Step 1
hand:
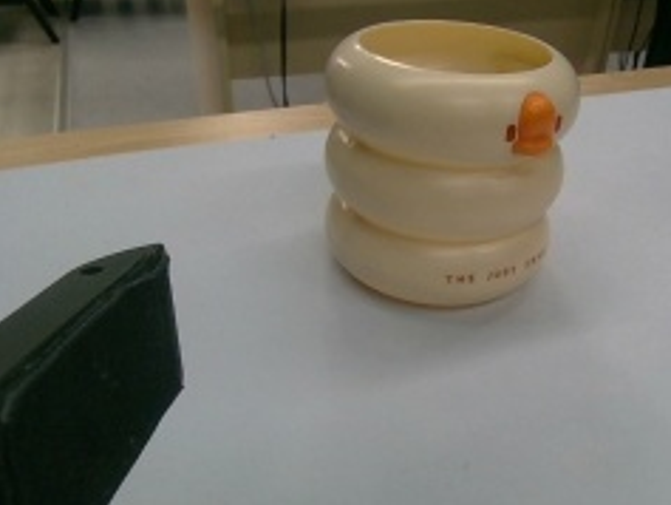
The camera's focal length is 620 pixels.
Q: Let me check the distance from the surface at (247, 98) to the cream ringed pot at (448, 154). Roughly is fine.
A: 172 centimeters.
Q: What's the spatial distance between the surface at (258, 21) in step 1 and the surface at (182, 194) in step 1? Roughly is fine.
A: 133 centimeters.
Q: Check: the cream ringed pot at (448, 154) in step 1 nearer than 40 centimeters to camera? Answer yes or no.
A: Yes.
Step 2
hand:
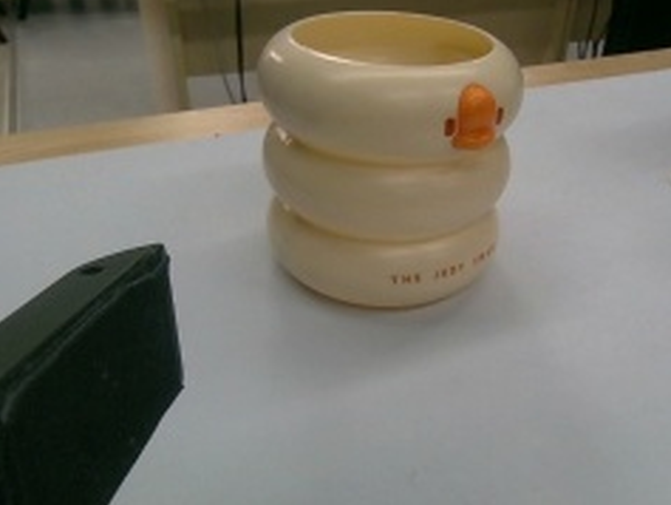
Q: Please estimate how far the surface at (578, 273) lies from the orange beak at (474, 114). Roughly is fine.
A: 12 centimeters.
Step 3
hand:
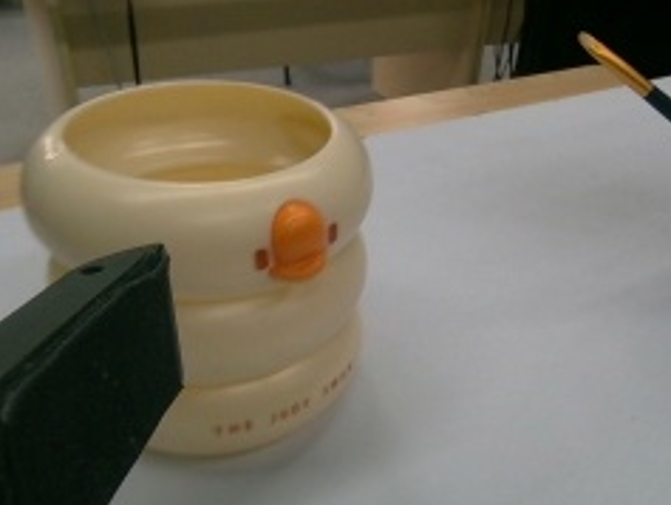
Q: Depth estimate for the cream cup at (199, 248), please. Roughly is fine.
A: 16 centimeters.
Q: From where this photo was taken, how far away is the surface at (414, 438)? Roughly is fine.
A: 22 centimeters.
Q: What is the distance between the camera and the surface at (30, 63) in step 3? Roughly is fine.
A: 270 centimeters.
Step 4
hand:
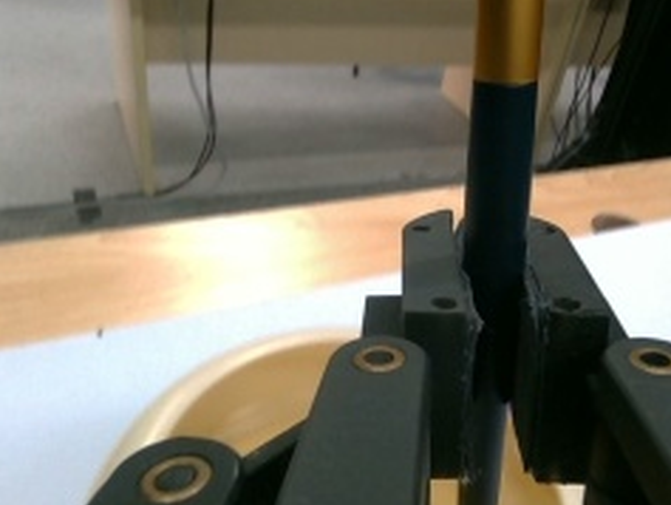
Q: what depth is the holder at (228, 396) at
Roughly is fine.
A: 14 centimeters.
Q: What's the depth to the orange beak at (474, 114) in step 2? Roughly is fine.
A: 20 centimeters.
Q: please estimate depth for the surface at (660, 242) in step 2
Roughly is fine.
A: 30 centimeters.
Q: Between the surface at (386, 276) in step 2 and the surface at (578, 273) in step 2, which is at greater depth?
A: The surface at (578, 273) in step 2.
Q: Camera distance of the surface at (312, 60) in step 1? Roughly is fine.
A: 167 centimeters.
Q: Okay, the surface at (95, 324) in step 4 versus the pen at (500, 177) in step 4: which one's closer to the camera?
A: The pen at (500, 177) in step 4.
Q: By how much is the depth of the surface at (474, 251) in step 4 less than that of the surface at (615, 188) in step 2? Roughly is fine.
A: 26 centimeters.
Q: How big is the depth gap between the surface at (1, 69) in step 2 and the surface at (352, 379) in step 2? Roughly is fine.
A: 253 centimeters.
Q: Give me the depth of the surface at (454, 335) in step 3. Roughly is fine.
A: 27 centimeters.
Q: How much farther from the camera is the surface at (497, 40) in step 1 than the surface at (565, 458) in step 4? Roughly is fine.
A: 19 centimeters.
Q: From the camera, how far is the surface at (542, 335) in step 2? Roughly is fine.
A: 24 centimeters.
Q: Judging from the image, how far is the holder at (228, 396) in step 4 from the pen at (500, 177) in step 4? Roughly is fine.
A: 8 centimeters.
